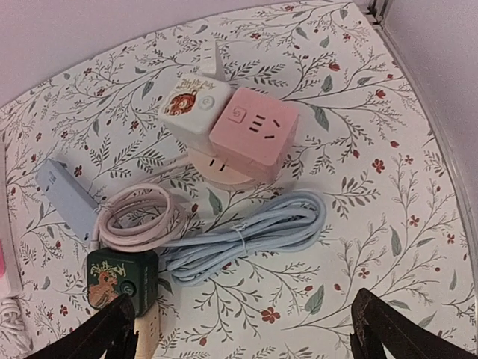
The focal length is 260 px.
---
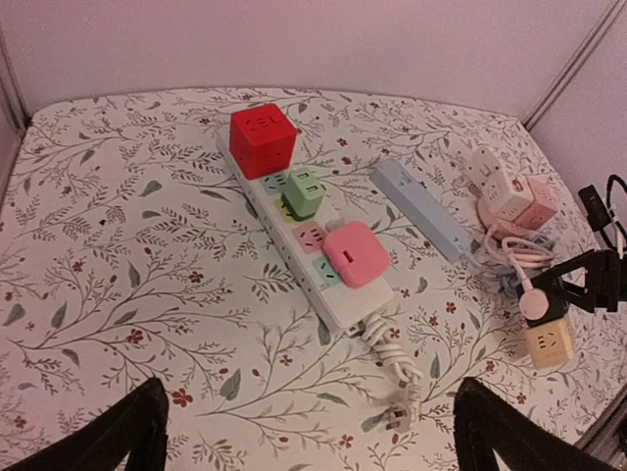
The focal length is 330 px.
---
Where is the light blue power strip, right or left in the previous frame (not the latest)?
Left.
